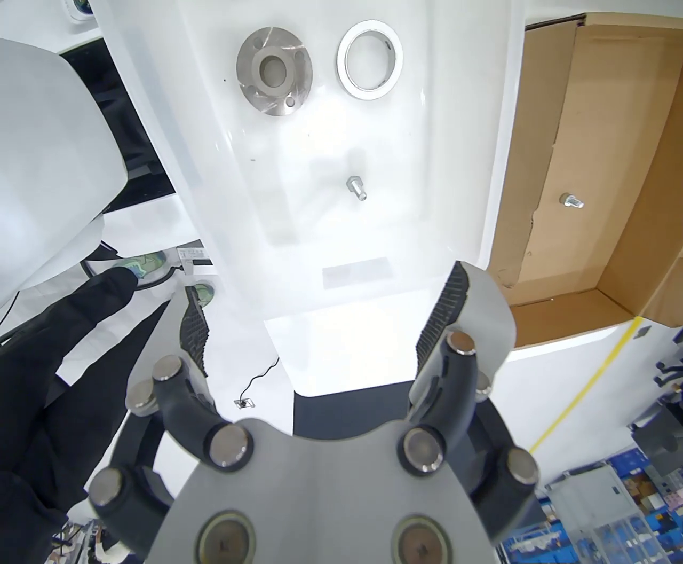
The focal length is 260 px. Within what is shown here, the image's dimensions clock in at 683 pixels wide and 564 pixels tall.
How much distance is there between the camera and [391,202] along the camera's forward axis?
0.842 ft

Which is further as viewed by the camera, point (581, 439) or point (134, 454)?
point (581, 439)

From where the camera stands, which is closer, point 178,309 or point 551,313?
point 178,309

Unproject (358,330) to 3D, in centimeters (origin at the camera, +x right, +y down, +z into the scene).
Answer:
(4.3, 7.9, 36.3)

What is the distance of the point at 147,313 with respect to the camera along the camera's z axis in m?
1.214

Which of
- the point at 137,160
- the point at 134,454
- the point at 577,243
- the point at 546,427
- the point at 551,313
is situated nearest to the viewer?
the point at 134,454

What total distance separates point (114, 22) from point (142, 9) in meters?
0.091

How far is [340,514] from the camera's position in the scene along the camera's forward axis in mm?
47

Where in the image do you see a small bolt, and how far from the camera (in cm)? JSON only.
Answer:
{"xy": [357, 188], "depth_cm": 23.3}

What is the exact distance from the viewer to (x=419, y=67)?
0.630 feet

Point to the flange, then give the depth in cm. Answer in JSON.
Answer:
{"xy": [273, 70], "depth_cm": 17.3}

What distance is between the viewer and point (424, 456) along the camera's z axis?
0.054 metres

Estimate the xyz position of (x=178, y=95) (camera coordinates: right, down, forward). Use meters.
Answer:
(-0.115, -0.139, 0.193)

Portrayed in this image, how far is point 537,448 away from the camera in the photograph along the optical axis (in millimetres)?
2908

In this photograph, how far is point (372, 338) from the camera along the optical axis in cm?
37.6

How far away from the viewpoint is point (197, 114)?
0.201 m

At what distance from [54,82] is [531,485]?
386 millimetres

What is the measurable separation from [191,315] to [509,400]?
2.822m

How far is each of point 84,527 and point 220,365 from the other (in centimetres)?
465.2
